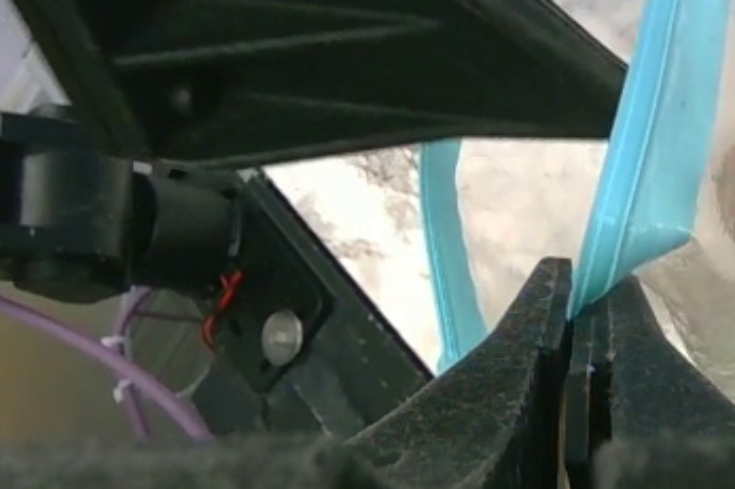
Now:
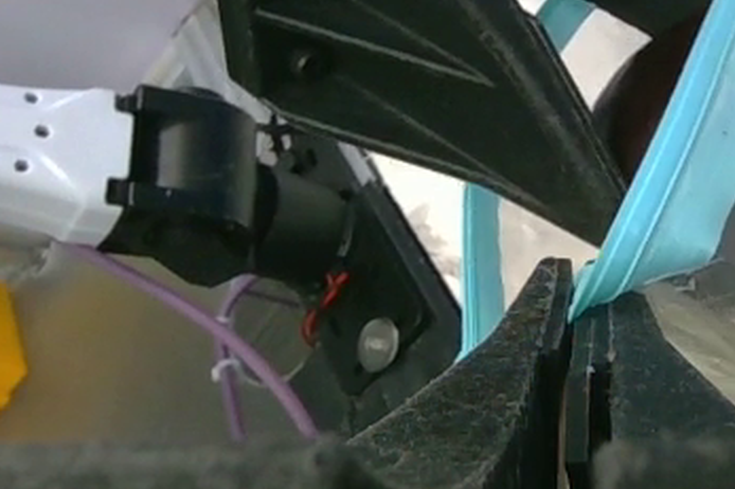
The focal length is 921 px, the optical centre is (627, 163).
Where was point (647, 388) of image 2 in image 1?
on the gripper
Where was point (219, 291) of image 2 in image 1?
[107, 307]
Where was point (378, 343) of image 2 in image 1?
[282, 337]
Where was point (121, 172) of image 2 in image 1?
out of view
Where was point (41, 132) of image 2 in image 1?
out of view
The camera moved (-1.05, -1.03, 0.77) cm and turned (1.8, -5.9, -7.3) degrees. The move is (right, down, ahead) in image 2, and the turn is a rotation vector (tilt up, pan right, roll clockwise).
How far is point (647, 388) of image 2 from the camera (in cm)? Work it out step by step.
In image 1: it moves with the camera, so can't triangulate
Depth ≈ 9.0 cm
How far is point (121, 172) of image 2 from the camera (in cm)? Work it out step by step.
In image 1: out of view, so can't triangulate
Depth ≈ 42.9 cm
